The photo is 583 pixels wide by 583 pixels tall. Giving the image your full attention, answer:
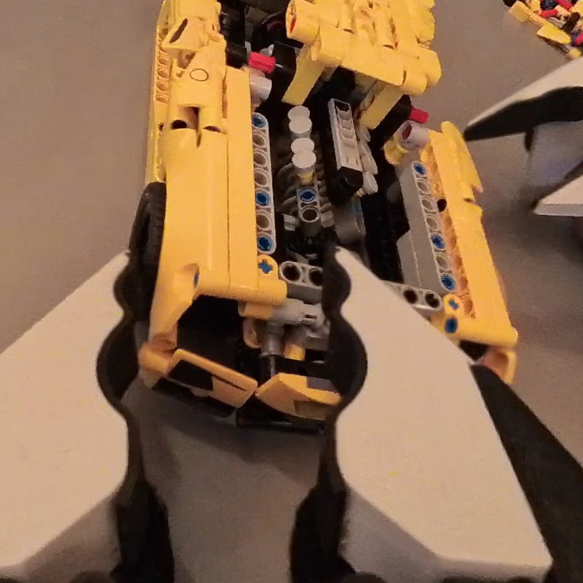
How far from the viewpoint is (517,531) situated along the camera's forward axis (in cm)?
6.9

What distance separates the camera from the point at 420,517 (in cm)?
6.9

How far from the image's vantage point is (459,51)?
0.361 meters

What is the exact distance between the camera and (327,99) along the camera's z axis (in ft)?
0.628

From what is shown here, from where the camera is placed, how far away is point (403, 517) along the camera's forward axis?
6.9cm
